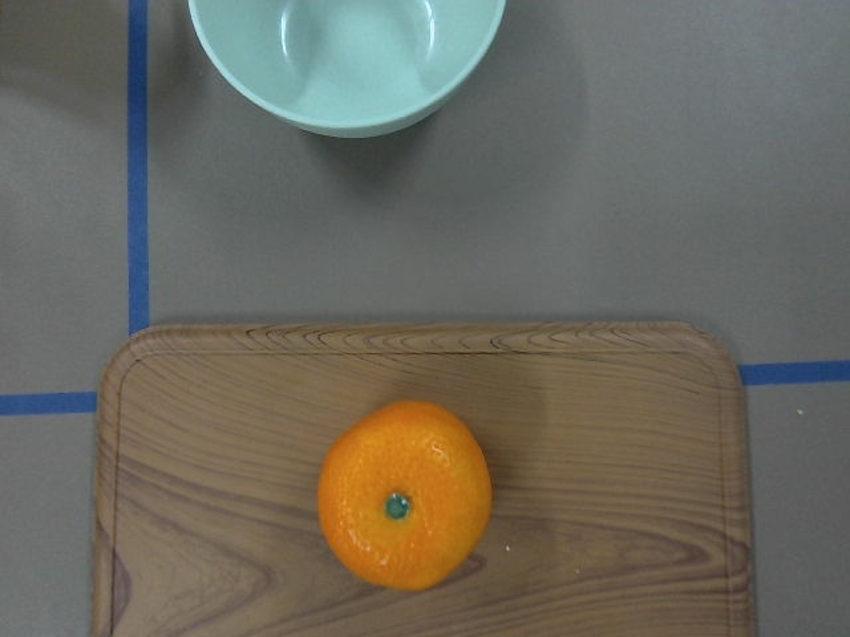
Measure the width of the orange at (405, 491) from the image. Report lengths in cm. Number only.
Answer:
6.9
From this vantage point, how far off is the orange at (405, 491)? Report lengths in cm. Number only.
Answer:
23.1
